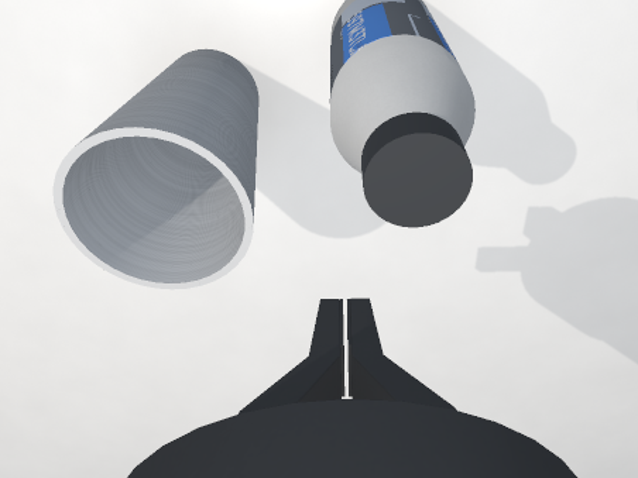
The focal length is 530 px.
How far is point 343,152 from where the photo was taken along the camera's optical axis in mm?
178

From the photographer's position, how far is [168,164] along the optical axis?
250 millimetres

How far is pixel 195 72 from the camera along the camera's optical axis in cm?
22.0

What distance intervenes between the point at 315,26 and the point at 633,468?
47.6cm

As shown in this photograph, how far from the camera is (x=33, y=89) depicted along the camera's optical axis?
0.271m

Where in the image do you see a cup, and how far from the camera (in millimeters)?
[167, 186], 241 millimeters

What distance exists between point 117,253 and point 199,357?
0.203m

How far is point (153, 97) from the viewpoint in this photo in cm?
19.1

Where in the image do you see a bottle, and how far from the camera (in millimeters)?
(400,106), 151 millimeters

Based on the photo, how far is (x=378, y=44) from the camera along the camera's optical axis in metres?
0.170

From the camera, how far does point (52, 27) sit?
25.2 cm

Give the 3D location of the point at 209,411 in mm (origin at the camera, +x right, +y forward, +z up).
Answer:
(-87, 428, -137)

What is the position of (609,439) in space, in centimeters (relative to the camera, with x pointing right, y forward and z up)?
(24.7, 44.5, -17.1)

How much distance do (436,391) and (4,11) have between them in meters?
0.360

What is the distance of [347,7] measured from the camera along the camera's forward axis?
22.7 cm
